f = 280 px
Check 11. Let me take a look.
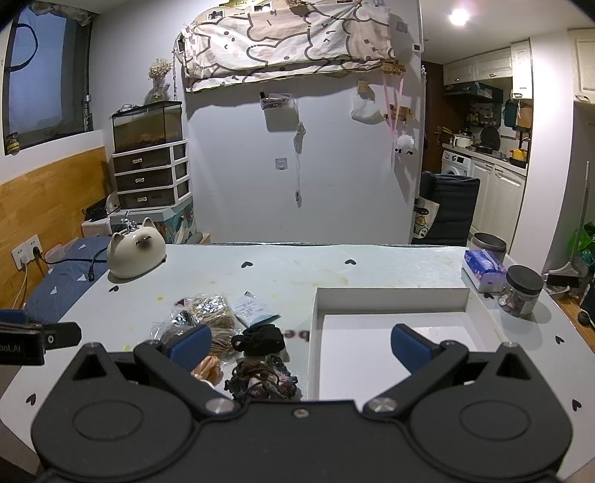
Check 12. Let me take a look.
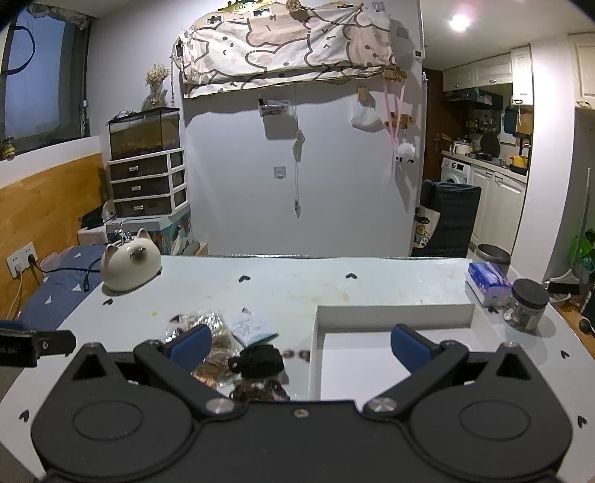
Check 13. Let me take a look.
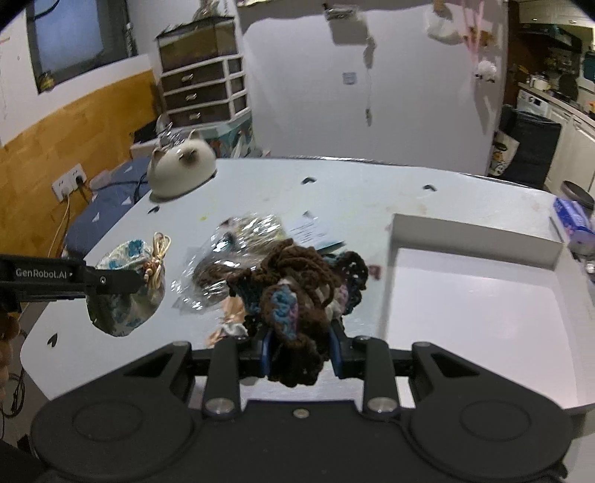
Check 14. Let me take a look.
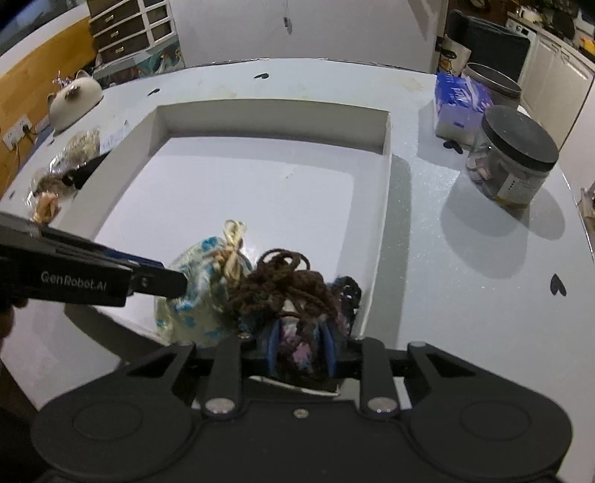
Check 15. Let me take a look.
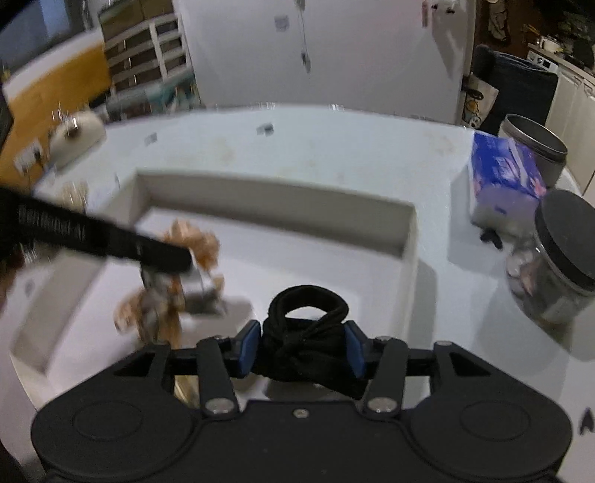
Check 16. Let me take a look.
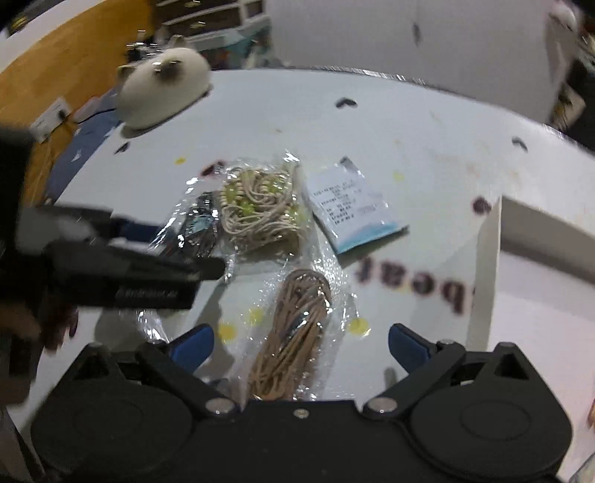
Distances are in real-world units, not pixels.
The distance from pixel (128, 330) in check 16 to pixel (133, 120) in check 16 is 34.1 cm.
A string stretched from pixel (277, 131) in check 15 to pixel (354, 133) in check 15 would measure 11.7 cm.
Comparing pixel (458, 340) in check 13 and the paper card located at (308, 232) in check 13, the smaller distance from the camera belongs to pixel (458, 340) in check 13.
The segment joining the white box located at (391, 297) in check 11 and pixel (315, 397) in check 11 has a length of 24.4 cm.
